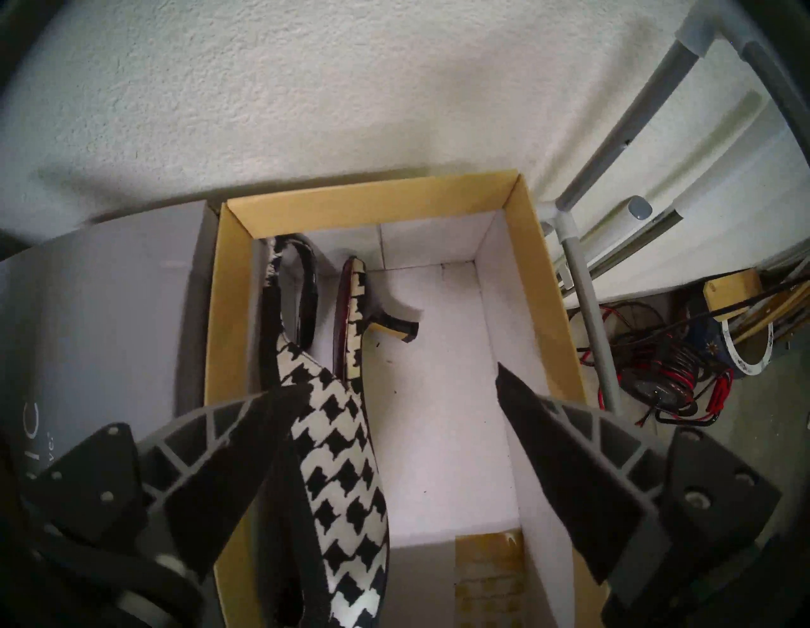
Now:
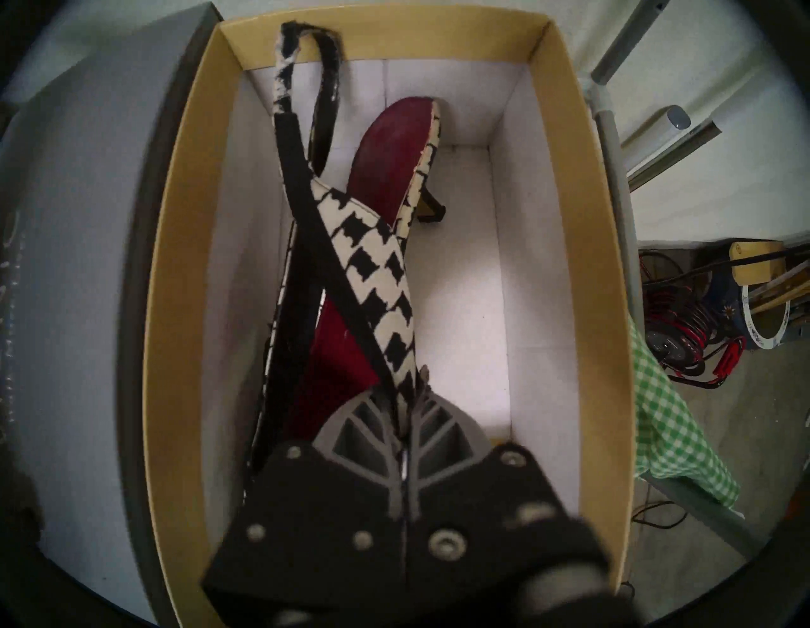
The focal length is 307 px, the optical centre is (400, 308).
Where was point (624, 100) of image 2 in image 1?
[587, 200]
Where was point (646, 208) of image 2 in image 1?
[618, 274]
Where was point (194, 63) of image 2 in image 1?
[198, 271]
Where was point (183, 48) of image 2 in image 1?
[184, 256]
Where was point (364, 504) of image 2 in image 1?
on the gripper
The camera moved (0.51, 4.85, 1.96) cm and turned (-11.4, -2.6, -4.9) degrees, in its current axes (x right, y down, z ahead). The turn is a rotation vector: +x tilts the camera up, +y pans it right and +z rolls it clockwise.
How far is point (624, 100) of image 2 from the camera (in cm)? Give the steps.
Match in image 1: (587, 200)
Lens distortion: too large to triangulate
Depth by eye ≈ 24.8 cm
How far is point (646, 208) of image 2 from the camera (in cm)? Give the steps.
Match in image 1: (618, 274)
Lens distortion: too large to triangulate
Depth by eye ≈ 55.7 cm
